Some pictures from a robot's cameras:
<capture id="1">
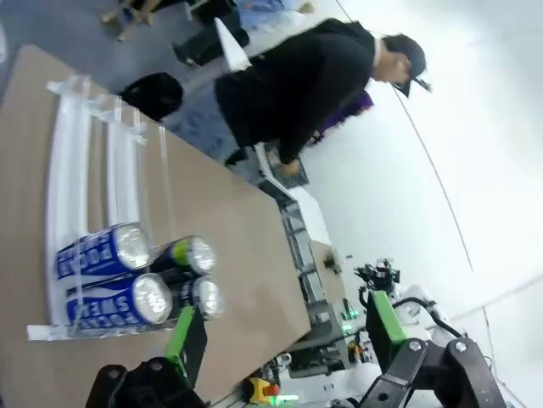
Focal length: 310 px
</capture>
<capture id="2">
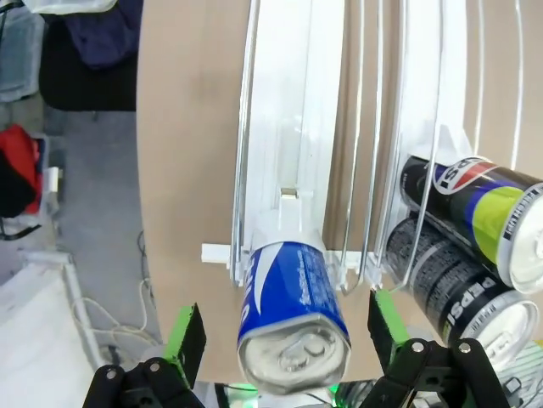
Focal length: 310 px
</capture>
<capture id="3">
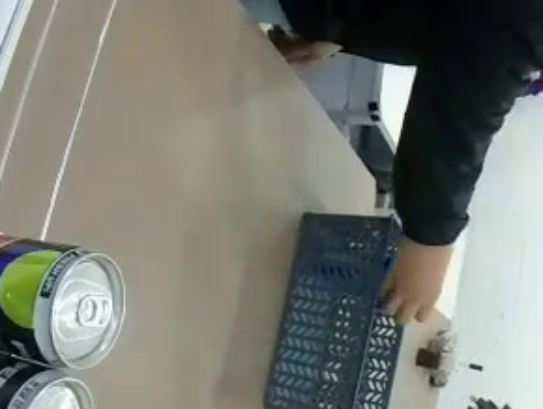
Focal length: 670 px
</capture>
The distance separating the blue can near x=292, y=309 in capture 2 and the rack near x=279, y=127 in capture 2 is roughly 0.15 m.
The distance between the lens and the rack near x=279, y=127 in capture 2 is 0.23 m.
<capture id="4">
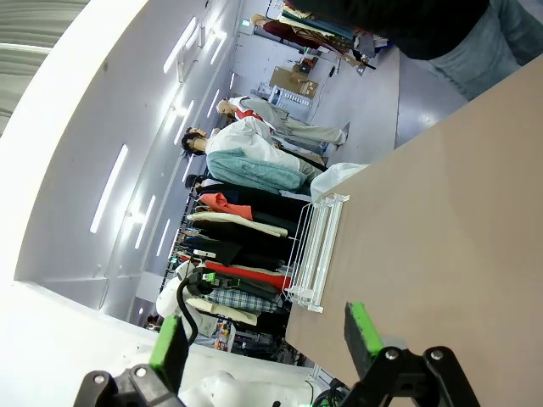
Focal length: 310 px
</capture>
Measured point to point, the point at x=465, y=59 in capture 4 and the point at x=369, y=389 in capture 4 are 0.68 m apart.
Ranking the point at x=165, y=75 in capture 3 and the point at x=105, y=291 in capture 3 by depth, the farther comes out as the point at x=165, y=75 in capture 3.
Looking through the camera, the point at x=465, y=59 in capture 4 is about 0.50 m away.
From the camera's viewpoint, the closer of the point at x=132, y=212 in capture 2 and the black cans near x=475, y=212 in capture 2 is the black cans near x=475, y=212 in capture 2.
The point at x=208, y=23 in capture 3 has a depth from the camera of 0.67 m.
